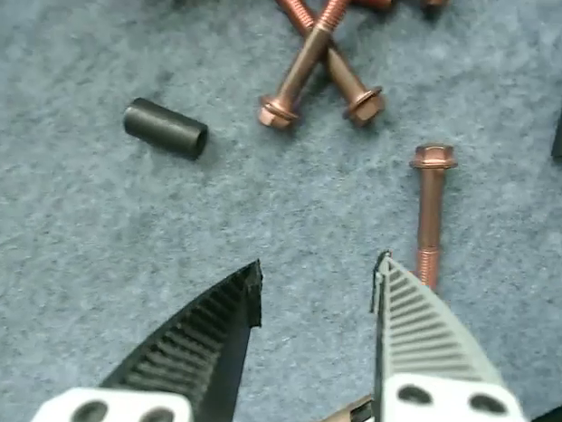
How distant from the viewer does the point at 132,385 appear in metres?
0.081

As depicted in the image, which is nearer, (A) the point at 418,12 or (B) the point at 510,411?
(B) the point at 510,411

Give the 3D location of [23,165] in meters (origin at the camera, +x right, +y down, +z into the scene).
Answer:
(-0.129, -0.023, 0.205)

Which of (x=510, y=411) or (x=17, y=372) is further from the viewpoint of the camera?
(x=17, y=372)

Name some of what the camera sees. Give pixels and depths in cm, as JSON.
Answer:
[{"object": "lone bolt", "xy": [430, 213], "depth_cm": 18.0}]

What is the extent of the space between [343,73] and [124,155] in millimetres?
110

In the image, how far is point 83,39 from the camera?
0.639ft

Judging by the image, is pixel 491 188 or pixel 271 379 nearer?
pixel 491 188

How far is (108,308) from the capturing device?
0.211 meters

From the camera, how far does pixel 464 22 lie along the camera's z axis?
0.178 meters

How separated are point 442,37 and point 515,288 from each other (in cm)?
11.9

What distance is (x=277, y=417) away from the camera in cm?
21.1

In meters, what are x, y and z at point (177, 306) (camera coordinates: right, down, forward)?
(-0.052, 0.048, 0.207)

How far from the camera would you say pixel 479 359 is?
0.084m

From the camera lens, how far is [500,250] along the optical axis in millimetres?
189

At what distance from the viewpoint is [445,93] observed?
0.182 meters

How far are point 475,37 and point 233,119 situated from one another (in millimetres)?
113
